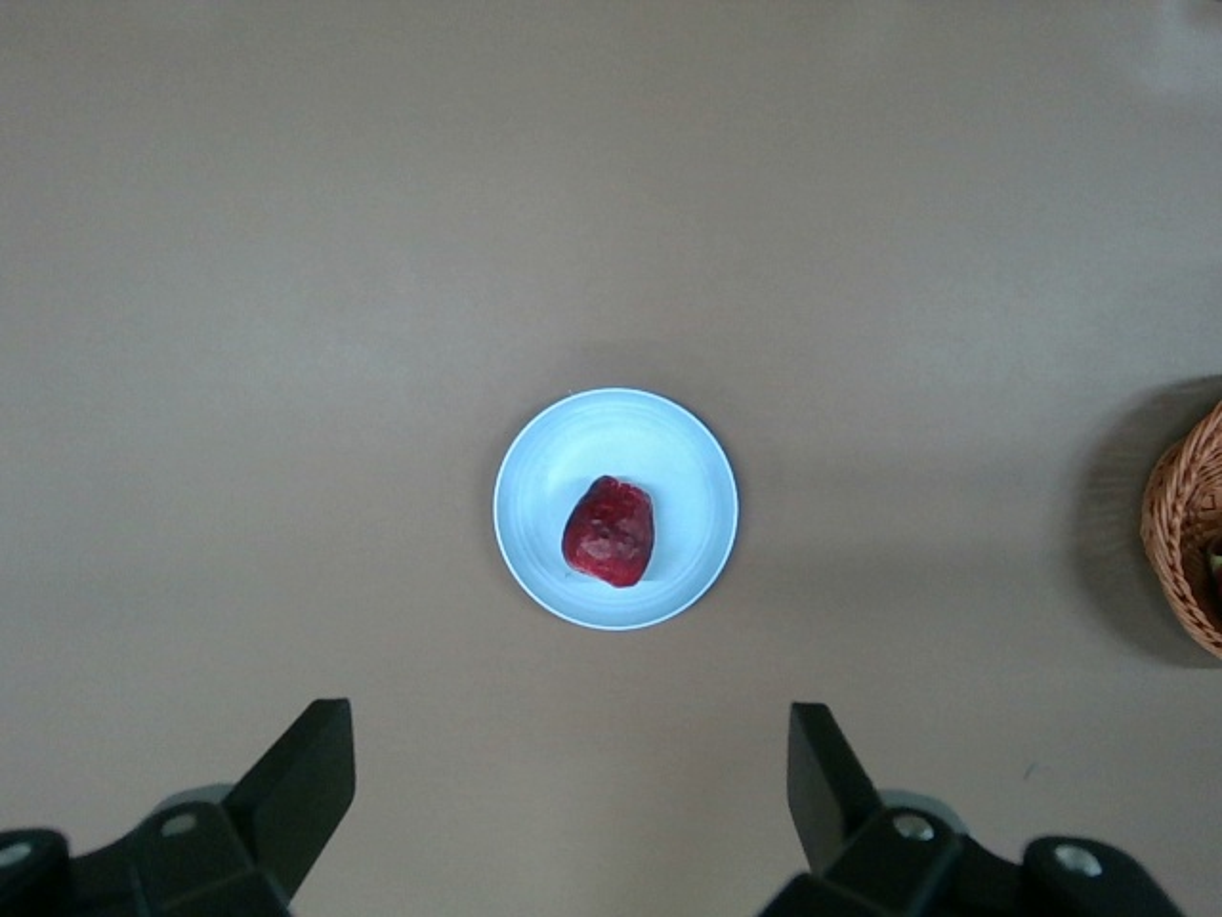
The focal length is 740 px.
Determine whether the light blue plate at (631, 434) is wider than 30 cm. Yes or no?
No

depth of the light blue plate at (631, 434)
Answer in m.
Approximately 0.614 m

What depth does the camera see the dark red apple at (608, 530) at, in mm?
Approximately 544 mm

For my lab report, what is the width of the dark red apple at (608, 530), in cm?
Approximately 6.6 cm

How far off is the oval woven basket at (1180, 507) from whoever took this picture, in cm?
Approximately 55.3 cm

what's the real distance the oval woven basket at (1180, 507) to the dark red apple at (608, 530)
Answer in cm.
Approximately 43.2 cm

